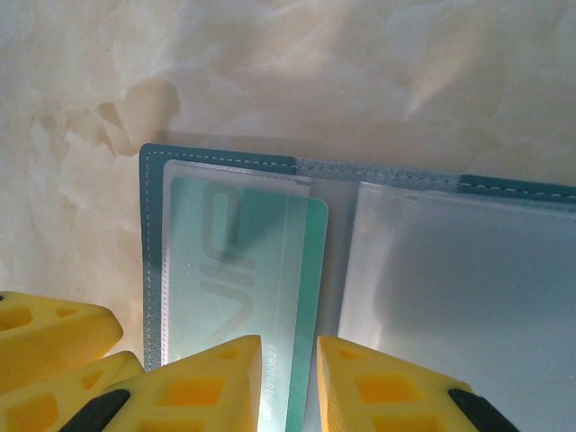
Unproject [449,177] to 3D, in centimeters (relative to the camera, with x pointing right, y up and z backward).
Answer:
(4.1, 1.1, -9.0)

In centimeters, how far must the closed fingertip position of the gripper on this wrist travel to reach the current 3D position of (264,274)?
2.5

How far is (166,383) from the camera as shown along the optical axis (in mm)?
66

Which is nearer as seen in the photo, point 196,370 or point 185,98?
point 196,370

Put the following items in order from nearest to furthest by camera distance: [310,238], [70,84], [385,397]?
[385,397], [310,238], [70,84]

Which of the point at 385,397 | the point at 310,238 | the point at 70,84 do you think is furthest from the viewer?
the point at 70,84

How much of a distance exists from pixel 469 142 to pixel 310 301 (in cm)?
6.0

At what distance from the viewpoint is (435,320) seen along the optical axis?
0.089 metres

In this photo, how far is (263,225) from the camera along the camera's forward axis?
0.349ft

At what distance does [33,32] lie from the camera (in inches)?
5.74

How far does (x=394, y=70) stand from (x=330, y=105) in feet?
0.062

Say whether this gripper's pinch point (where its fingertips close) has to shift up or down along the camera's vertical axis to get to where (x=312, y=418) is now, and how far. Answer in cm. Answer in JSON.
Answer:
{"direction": "down", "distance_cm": 2.6}

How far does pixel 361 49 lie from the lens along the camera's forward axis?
0.311ft

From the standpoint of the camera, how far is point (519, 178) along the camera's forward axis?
8.4cm

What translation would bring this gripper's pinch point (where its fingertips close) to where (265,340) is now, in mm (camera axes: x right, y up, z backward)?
(-8, -3, -18)

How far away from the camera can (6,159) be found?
16.6 centimetres

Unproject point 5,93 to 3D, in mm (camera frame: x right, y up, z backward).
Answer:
(-128, 57, -159)

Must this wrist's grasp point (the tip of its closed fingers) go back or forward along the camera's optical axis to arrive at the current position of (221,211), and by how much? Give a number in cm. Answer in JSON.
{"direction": "forward", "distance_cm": 1.9}

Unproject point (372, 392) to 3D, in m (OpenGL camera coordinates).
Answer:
(0.017, -0.035, -0.070)

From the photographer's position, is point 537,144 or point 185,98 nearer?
point 537,144

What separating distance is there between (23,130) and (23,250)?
0.058 m

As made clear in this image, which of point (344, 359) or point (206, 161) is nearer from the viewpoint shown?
point (344, 359)

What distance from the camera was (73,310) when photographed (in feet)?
0.384

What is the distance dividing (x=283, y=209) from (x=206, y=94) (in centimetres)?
4.8

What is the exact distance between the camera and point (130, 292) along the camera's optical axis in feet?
0.474

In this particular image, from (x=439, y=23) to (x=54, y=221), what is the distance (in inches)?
6.59
